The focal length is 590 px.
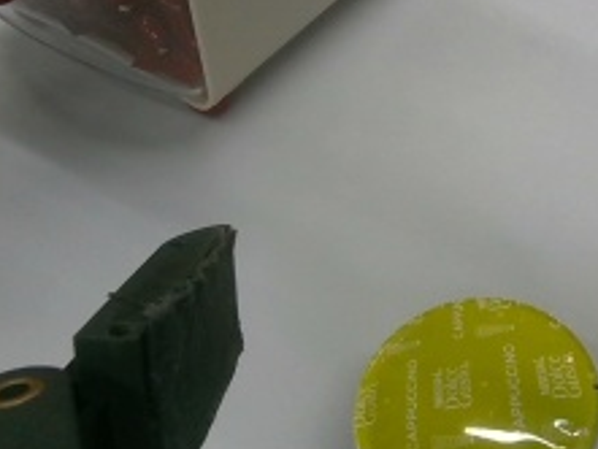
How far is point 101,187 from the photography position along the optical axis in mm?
207

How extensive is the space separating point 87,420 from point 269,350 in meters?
0.102

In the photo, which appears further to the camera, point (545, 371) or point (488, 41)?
point (488, 41)

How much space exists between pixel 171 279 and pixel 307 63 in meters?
0.175

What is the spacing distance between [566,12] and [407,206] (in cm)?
13.9

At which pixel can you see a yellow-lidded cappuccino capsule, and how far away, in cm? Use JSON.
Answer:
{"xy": [483, 412], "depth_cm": 11.8}

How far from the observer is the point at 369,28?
0.825 feet

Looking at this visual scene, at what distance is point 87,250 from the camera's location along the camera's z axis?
19.2 centimetres

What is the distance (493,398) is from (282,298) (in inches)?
3.02

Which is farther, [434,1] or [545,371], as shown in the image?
[434,1]

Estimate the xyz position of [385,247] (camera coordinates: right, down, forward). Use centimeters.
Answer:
(2.8, 0.7, 18.8)

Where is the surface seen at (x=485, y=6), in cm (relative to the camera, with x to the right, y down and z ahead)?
(8.5, -10.0, 25.9)

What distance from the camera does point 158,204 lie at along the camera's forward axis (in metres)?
0.202

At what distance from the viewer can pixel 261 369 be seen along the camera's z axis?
0.167 meters

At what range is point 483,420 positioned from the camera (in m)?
0.117

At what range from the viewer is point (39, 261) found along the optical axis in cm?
19.1

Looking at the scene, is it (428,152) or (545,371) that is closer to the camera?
(545,371)

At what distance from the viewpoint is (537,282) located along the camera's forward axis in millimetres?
178
